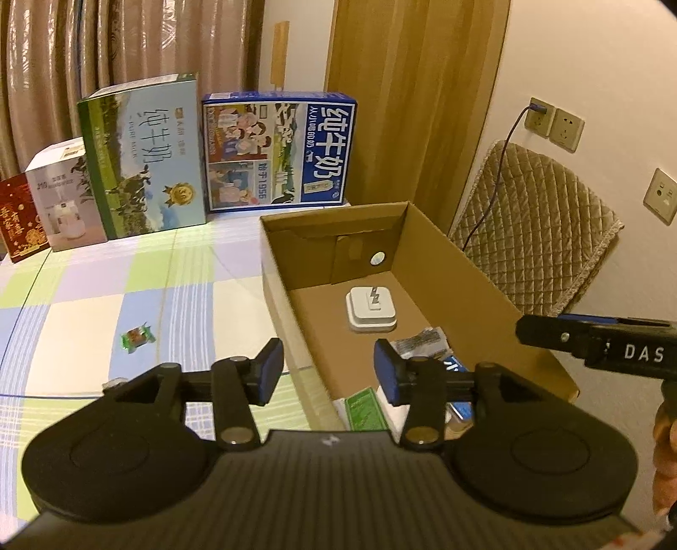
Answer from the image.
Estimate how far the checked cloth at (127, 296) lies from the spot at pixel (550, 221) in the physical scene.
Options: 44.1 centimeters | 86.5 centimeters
86.5 centimeters
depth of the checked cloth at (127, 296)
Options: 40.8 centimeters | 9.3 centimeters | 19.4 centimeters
40.8 centimeters
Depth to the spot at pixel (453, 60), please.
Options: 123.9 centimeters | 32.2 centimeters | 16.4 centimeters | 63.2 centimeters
63.2 centimeters
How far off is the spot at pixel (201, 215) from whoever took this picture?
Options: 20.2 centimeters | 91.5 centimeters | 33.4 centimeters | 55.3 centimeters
55.3 centimeters
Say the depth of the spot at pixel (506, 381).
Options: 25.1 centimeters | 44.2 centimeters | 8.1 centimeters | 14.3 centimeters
8.1 centimeters
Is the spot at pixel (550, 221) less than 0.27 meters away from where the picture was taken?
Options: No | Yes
No
